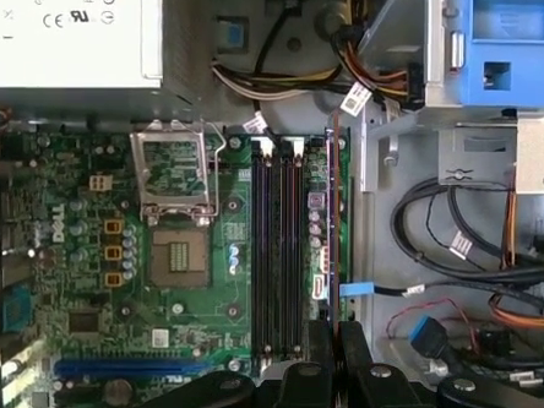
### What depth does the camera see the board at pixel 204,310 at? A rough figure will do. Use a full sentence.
The board at pixel 204,310 is at a depth of 35 cm.

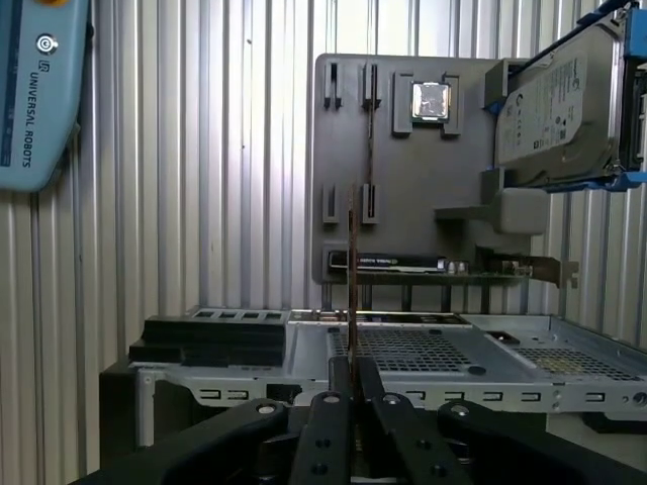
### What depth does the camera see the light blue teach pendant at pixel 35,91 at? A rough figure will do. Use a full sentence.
The light blue teach pendant at pixel 35,91 is at a depth of 33 cm.

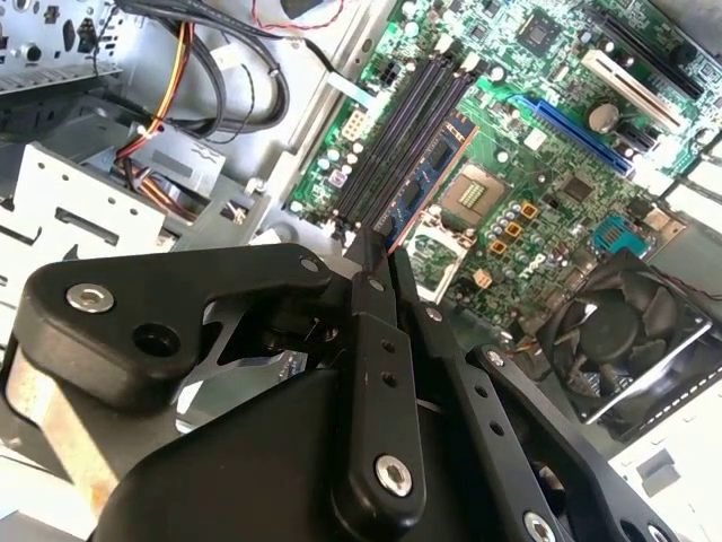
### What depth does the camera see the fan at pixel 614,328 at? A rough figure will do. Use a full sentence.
The fan at pixel 614,328 is at a depth of 29 cm.

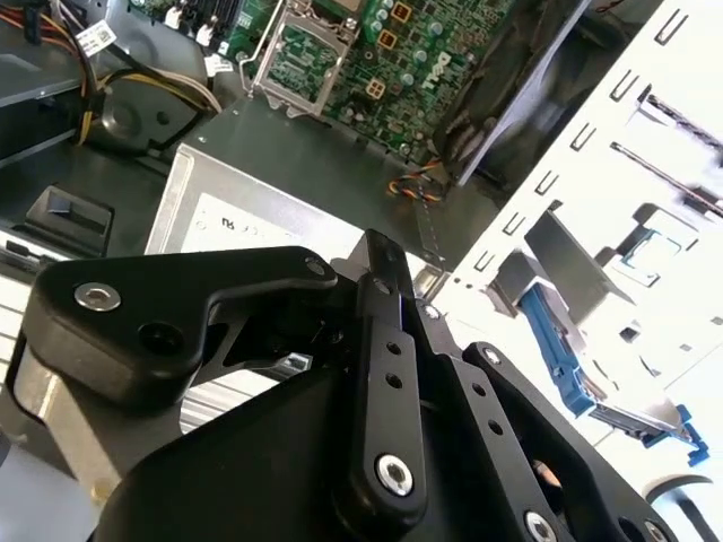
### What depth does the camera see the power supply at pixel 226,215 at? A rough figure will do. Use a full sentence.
The power supply at pixel 226,215 is at a depth of 22 cm.

